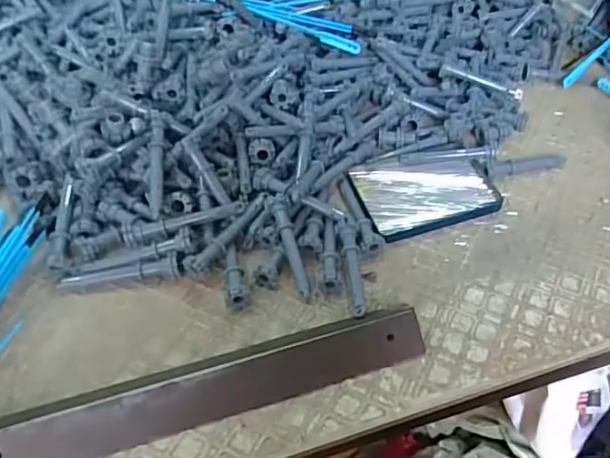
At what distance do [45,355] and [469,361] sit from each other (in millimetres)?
309

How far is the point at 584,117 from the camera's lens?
578 millimetres

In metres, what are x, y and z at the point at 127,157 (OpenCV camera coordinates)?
(-0.147, -0.062, 0.506)

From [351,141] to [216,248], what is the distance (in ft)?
0.574

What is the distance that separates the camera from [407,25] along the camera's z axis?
2.055 ft

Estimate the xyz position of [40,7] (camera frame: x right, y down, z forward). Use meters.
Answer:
(-0.293, -0.254, 0.691)

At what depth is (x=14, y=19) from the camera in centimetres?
68.5

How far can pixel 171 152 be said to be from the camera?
0.502 m

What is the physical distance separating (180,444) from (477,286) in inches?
9.91

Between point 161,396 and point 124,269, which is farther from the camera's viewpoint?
point 124,269

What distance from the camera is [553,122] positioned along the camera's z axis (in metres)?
0.575

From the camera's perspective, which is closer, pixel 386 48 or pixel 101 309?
pixel 101 309

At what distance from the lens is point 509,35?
0.638m

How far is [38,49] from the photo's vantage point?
62.4 centimetres

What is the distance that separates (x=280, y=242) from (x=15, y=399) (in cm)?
21.3

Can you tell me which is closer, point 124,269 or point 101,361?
point 101,361

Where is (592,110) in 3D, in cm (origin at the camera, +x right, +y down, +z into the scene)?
(33.8, -14.0, 58.5)

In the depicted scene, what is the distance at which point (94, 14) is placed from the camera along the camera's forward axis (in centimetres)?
66.6

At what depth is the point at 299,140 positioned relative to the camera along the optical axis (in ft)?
1.705

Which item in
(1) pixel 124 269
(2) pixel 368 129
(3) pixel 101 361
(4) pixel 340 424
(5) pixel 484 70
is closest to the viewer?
(4) pixel 340 424

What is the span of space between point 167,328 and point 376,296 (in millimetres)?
162

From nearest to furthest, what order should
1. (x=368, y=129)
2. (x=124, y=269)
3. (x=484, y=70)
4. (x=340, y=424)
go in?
(x=340, y=424) < (x=124, y=269) < (x=368, y=129) < (x=484, y=70)

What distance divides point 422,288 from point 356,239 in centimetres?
7.1
